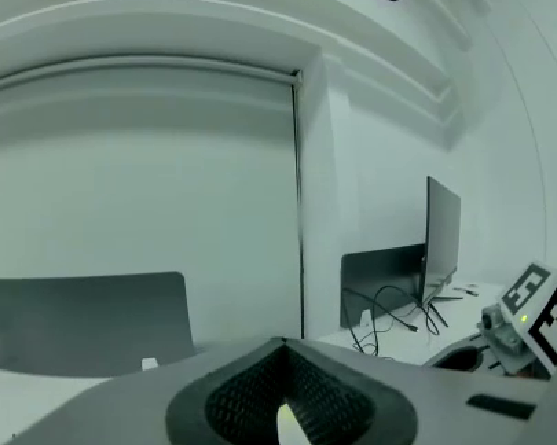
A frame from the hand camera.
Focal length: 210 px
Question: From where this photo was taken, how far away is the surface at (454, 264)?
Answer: Approximately 780 millimeters

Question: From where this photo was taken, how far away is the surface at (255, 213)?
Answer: Approximately 769 millimeters

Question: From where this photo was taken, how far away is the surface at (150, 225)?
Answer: Approximately 627 millimeters

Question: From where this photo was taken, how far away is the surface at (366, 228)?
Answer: Approximately 716 millimeters

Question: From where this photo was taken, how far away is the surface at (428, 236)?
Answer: Approximately 474 millimeters

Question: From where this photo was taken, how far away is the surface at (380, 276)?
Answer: Approximately 639 millimeters

